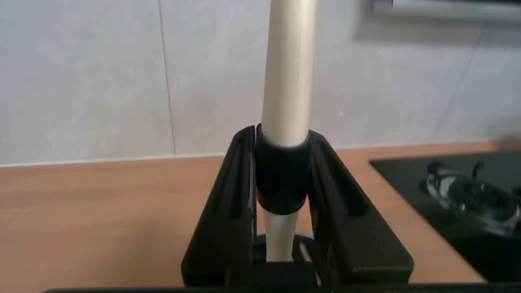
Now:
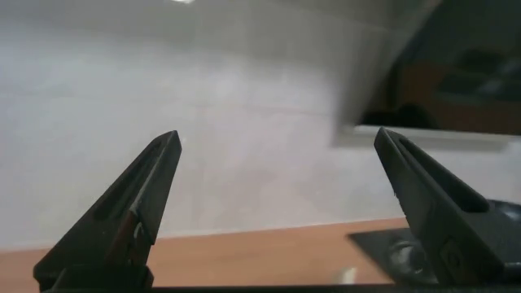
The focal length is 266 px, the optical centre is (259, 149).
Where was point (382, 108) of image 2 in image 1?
out of view
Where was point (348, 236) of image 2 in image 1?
[370, 162]
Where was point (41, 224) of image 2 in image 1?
out of view
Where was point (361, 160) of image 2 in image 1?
[398, 58]
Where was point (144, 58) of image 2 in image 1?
out of view
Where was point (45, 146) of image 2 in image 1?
out of view
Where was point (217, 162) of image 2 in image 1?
[189, 59]
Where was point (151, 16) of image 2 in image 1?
out of view
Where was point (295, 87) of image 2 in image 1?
out of view
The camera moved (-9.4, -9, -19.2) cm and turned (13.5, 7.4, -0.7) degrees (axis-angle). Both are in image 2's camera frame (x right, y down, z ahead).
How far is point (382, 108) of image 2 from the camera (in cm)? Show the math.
Match in image 1: out of view, so can't triangulate
Estimated depth: about 70.3 cm
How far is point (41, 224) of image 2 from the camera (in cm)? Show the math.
Match in image 1: out of view, so can't triangulate
Estimated depth: about 64.9 cm
